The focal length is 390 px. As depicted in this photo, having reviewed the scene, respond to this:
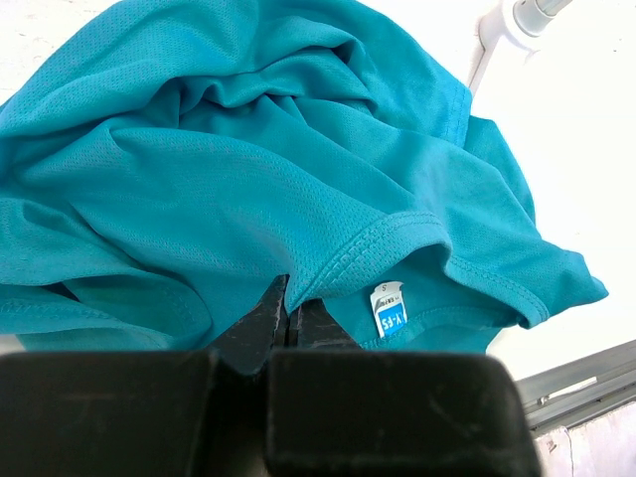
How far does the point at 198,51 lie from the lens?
7.62 inches

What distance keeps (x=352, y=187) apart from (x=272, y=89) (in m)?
0.09

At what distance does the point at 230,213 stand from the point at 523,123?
1.014ft

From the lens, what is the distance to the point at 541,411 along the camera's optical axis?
30.5 centimetres

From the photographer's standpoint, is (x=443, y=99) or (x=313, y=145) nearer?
(x=313, y=145)

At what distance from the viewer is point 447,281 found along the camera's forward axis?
218mm

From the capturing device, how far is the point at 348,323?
0.695ft

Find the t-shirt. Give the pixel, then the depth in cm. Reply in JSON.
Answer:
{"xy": [249, 179], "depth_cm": 16.5}

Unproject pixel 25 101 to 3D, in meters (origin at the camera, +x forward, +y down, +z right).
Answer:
(0.167, -0.061, -0.124)

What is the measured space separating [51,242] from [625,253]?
0.47 metres

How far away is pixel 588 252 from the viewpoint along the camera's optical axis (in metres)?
0.35

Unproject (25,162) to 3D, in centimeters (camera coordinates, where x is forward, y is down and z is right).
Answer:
(17.8, -3.7, -13.2)

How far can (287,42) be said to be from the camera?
0.758ft

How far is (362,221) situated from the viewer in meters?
0.13

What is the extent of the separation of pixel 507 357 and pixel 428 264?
0.15m

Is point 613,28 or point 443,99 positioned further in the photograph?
point 613,28

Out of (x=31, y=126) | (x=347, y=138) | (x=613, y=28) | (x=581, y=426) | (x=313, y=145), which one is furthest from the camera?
(x=613, y=28)

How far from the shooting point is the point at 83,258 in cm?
17.5
